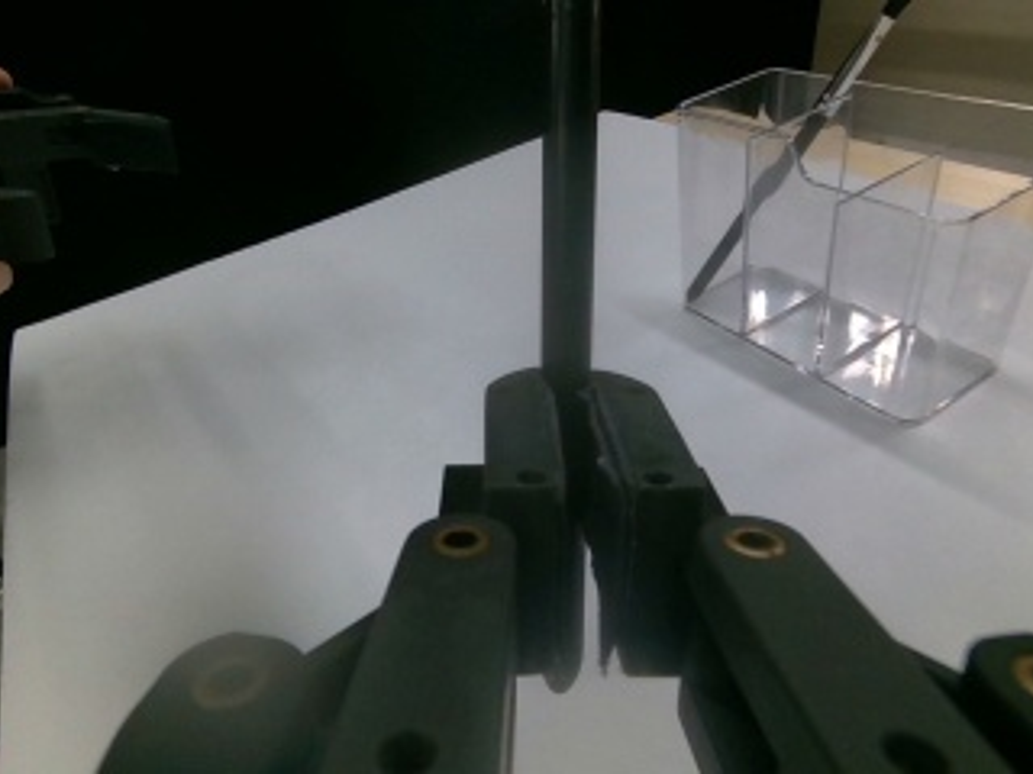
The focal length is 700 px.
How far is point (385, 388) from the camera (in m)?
0.343
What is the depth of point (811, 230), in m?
0.257
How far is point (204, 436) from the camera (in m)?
0.338
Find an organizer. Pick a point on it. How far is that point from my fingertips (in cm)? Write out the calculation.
Where the fingertips would meet: at (557, 427), depth ≈ 11.2 cm
Organizer: at (802, 185), depth ≈ 25.2 cm
Forward = object depth - fingertip depth = 25.2 - 11.2 = 14.0 cm
Right of the fingertips ≈ 9.9 cm
Down from the fingertips ≈ -7.9 cm
Straight-line distance = sqrt(forward^2 + right^2 + down^2) = sqrt(14.0^2 + 9.9^2 + (-7.9)^2) = 18.9 cm
